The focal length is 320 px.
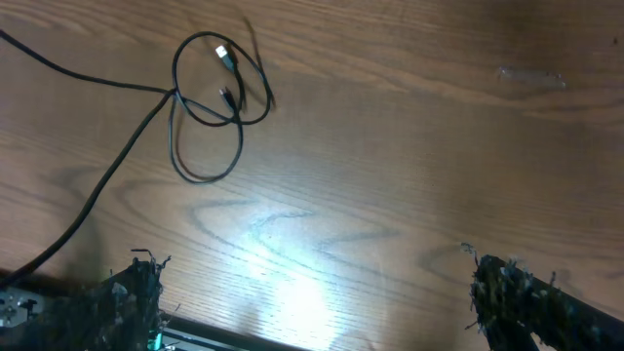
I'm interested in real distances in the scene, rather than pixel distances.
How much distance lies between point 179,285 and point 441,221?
38.2 cm

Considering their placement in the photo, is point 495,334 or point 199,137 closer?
point 495,334

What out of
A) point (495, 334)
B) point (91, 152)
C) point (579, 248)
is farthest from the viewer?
point (91, 152)

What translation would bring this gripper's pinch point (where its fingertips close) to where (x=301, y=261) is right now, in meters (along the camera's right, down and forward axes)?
(-0.010, 0.087, 0.345)

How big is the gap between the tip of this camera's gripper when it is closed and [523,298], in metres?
0.055

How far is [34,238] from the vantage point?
1.600ft

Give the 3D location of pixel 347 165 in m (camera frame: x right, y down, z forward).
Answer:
(0.051, -0.012, 0.421)

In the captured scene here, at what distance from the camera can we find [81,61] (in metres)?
0.453

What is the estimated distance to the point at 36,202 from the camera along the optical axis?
48.2cm

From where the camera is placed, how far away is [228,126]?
1.429 ft

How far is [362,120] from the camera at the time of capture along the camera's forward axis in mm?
414

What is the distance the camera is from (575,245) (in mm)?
395

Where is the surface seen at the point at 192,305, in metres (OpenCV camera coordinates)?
(-0.173, 0.195, 0.466)

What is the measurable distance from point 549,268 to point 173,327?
520 millimetres

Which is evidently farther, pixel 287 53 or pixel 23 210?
pixel 23 210

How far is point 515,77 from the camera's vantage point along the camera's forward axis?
0.387 m

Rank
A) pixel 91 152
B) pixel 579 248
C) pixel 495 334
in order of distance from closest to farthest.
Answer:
pixel 495 334 → pixel 579 248 → pixel 91 152

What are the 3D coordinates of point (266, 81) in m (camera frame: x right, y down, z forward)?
(-0.057, -0.124, 0.424)

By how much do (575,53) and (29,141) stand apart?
29.76 inches

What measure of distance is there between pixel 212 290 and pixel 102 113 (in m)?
0.302

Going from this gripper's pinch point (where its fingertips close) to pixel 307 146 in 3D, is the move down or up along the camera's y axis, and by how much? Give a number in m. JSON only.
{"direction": "up", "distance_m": 0.071}

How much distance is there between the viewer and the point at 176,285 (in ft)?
1.530

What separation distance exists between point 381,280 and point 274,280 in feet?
0.489

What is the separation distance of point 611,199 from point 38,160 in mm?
790

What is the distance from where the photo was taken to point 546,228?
0.398 metres

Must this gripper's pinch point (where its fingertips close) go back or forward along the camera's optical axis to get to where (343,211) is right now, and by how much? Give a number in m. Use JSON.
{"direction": "forward", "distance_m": 0.332}

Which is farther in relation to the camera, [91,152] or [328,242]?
[91,152]
